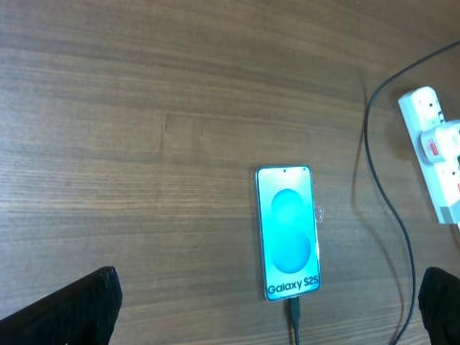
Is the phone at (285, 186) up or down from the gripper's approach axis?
down
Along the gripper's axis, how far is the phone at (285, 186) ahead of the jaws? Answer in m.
0.241
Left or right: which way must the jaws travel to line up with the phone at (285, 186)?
right
